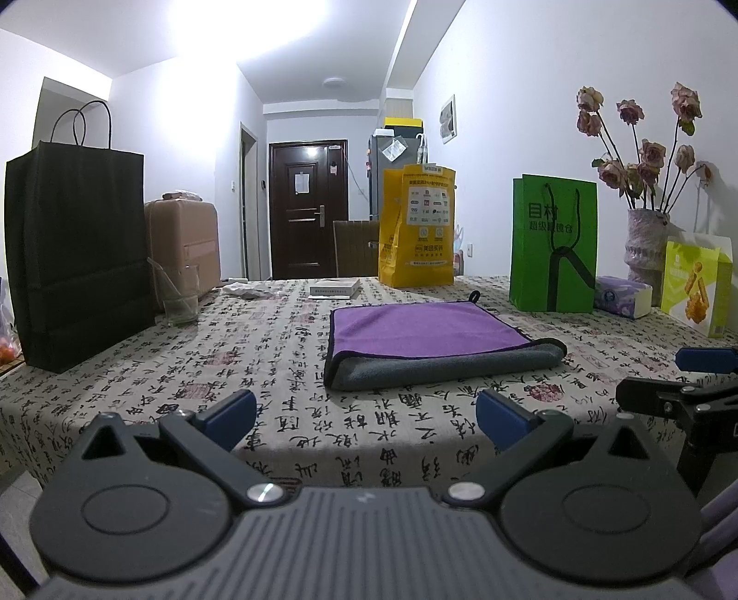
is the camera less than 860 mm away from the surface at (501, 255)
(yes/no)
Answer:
no
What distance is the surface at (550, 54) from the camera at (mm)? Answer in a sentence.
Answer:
I'd estimate 989 mm.
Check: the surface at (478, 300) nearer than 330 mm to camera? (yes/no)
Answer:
no
